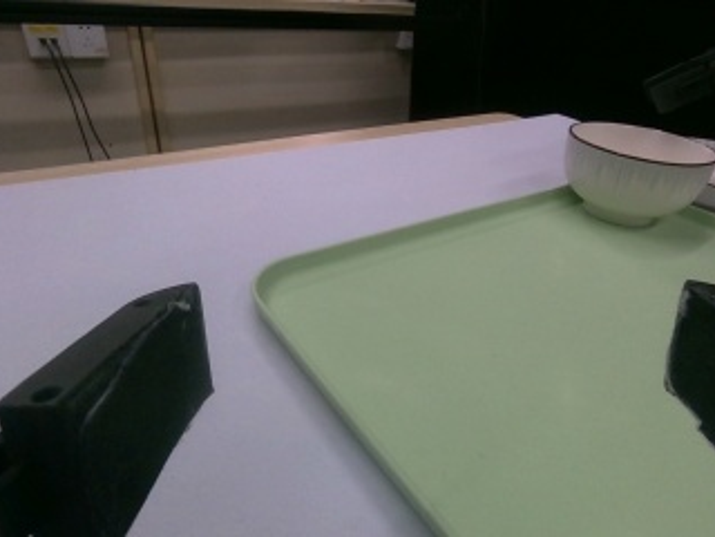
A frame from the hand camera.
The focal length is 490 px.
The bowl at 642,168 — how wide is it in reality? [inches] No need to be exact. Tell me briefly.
The span of the bowl at 642,168 from edge to edge is 4 in.
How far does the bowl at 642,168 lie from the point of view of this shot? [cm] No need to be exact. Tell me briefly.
The bowl at 642,168 sits 35 cm from the camera.
